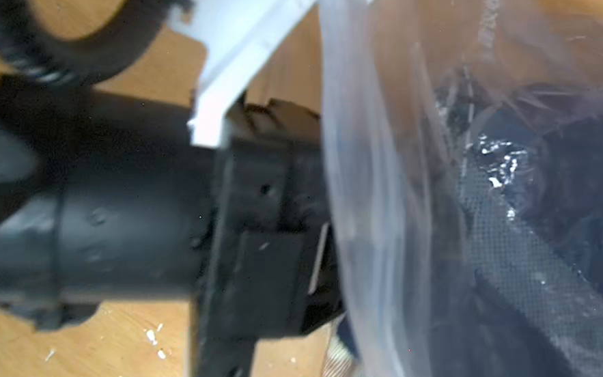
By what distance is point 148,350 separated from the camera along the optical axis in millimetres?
382

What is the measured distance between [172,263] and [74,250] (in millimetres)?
23

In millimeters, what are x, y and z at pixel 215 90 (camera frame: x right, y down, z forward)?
(-22, -25, 137)

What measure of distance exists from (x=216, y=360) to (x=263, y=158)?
0.177 ft

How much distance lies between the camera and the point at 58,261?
141 millimetres

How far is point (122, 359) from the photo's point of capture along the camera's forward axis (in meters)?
0.383

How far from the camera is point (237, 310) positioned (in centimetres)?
13.3

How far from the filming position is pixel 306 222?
133 mm

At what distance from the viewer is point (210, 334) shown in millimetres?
134

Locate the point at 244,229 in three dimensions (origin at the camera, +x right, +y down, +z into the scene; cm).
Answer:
(-1.3, 1.0, 12.9)

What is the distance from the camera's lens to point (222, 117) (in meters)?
0.138

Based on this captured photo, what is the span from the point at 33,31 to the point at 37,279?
0.207ft

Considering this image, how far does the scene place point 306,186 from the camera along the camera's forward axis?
131 millimetres

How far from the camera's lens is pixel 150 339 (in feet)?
1.261

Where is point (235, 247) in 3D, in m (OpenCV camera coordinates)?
(-0.015, 0.014, 0.129)

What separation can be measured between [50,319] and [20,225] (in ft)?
0.113

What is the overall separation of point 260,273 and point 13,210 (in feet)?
0.196
